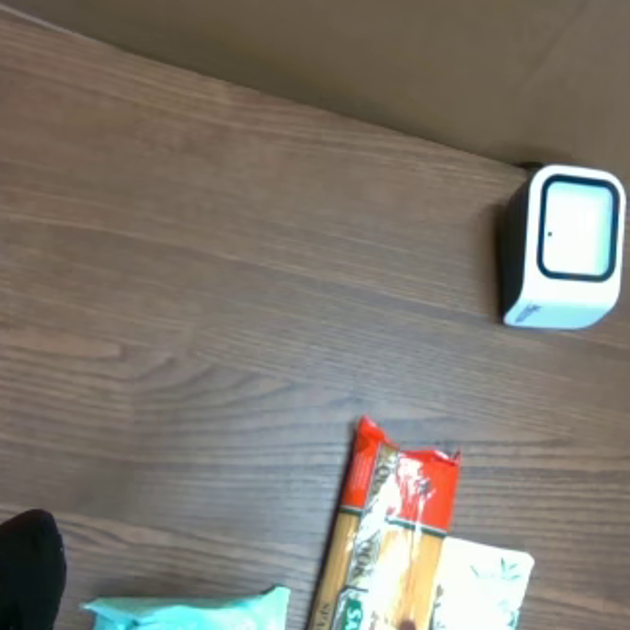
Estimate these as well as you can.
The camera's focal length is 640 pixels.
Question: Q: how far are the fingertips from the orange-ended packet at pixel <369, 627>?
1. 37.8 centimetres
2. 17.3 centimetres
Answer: 1

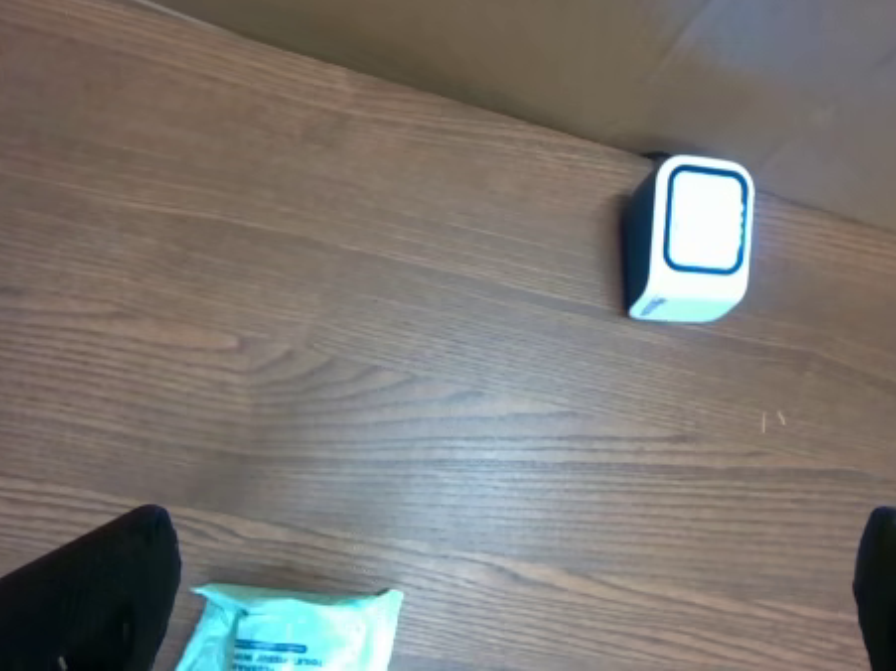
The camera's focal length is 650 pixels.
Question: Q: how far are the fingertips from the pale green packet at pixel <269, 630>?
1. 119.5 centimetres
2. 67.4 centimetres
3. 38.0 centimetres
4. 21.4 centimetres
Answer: 3

